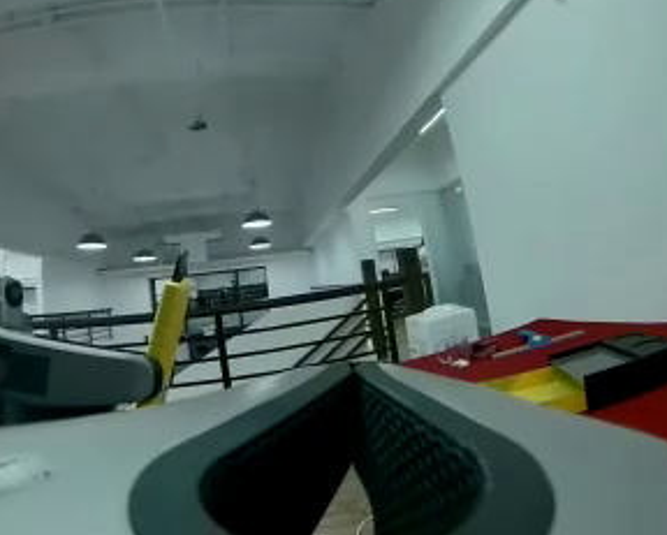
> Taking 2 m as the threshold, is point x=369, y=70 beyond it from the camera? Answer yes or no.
Yes
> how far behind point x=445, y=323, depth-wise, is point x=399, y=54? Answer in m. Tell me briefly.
By about 0.61 m.
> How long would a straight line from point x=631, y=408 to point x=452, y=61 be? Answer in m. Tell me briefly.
The distance is about 1.89 m.
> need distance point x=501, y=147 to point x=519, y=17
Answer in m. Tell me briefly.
That's roughly 0.65 m.
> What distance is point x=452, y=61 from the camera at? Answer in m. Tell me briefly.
The depth is 1.71 m.
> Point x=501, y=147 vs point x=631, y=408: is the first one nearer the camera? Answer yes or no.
No
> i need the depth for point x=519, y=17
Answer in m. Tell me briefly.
1.20 m, roughly.
